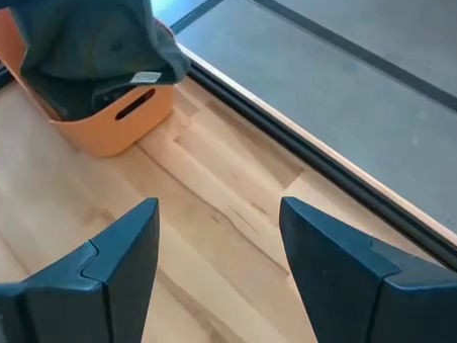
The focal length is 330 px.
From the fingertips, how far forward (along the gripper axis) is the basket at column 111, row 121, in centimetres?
I'd say 30cm.
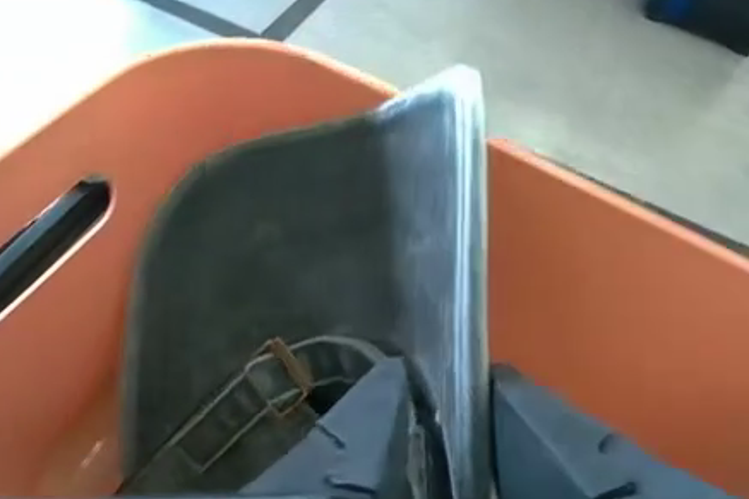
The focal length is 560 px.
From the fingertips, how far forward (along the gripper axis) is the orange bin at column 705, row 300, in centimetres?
I'd say 8cm.
